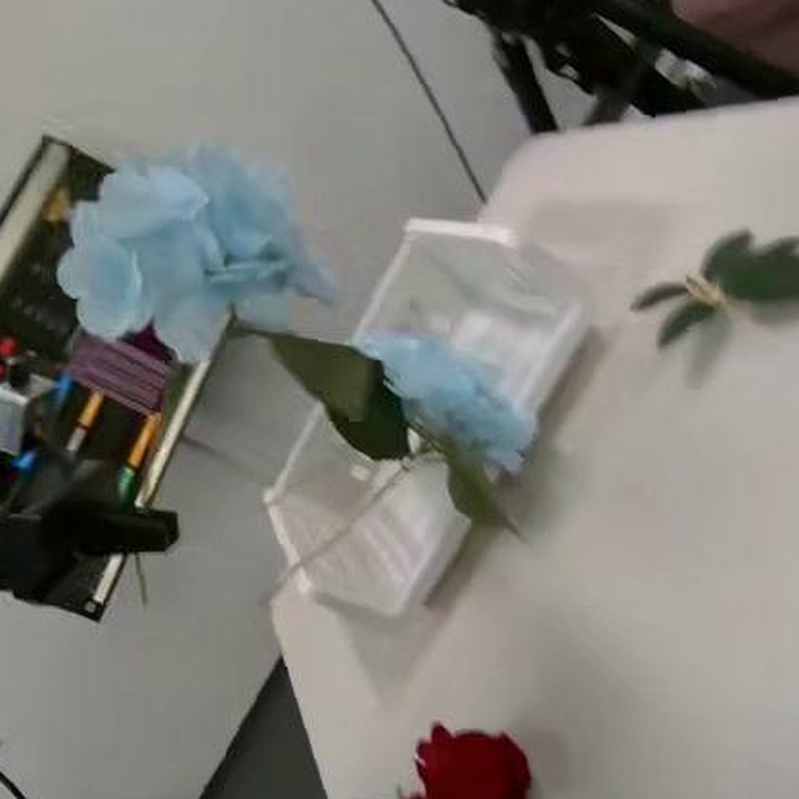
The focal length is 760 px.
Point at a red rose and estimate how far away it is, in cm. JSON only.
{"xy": [470, 778], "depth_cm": 50.7}
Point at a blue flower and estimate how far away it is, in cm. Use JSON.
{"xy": [435, 388], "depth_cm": 61.2}
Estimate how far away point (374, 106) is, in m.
2.243
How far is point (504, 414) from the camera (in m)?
0.637
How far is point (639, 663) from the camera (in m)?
0.485
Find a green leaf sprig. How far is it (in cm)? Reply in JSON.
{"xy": [738, 267], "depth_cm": 53.7}
